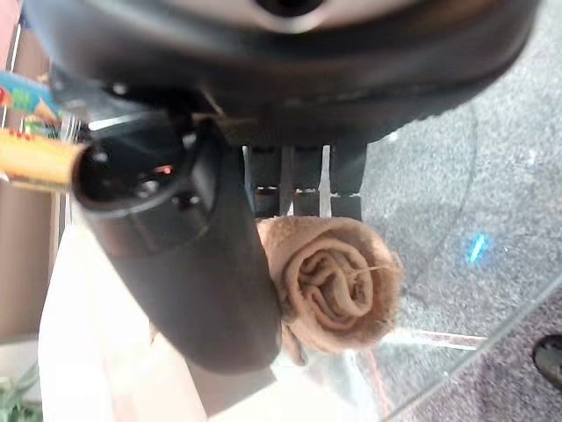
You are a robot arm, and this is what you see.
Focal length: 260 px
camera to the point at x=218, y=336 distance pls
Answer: 0.079m.
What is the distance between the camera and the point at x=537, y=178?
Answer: 0.374m.
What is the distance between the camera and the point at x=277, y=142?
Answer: 0.070m.
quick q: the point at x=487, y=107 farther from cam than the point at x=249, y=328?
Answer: Yes.
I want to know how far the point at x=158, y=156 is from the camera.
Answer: 0.058m.
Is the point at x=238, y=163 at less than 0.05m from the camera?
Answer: No.
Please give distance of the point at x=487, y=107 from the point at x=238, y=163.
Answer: 0.506m.
